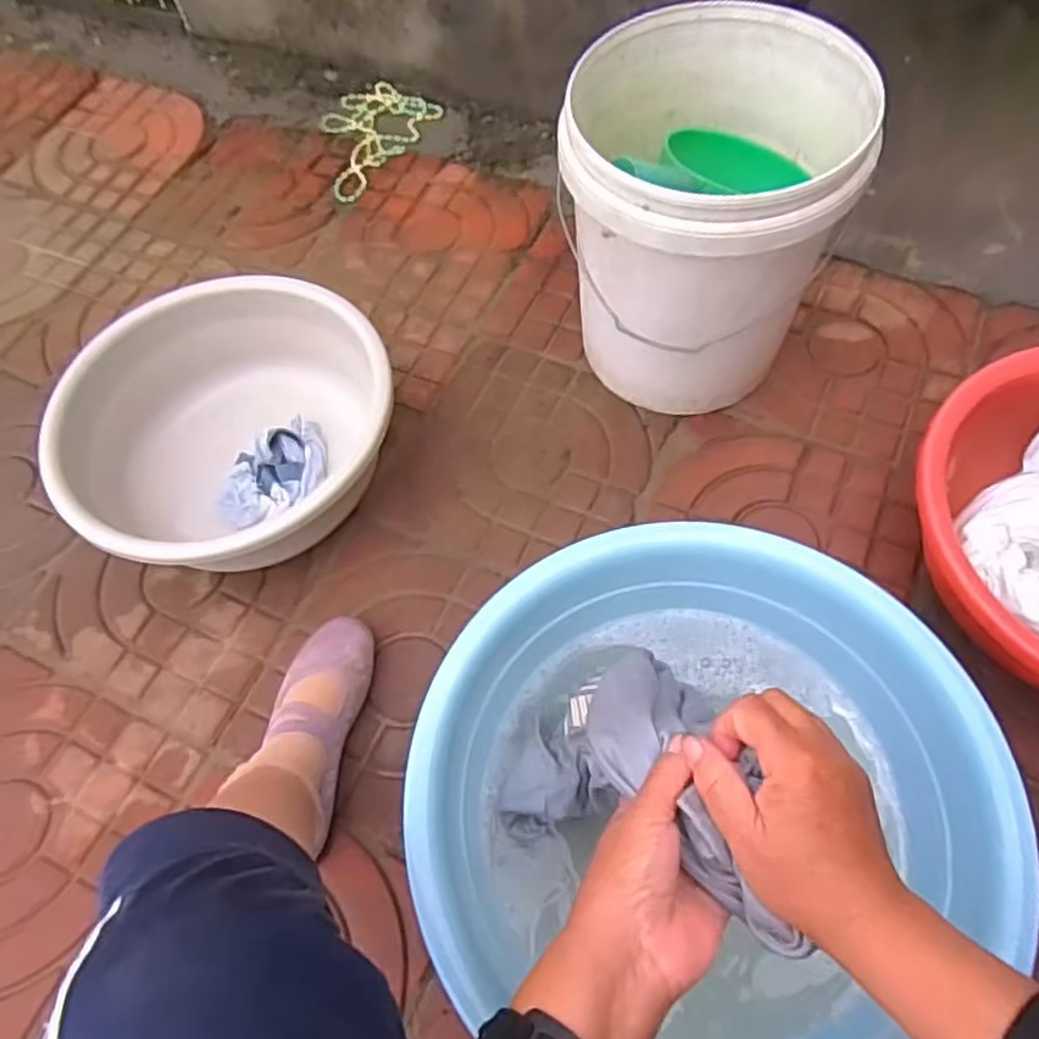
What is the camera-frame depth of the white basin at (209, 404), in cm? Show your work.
Edges: (41, 421), (390, 421)
Real size across the view: about 39.0 cm
Size in pixels = 390 - 41 = 349 px
Focal length: about 740 px
Depth = focal length * real size / size in pixels = 740 * 39.0 / 349 = 82.7 cm
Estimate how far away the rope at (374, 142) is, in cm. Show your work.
Edges: (335, 199), (435, 102)
Real size across the view: about 21.1 cm
Size in pixels = sqrt((435 - 335)^2 + (199 - 102)^2) = 139 px
Depth = focal length * real size / size in pixels = 740 * 21.1 / 139 = 112.3 cm
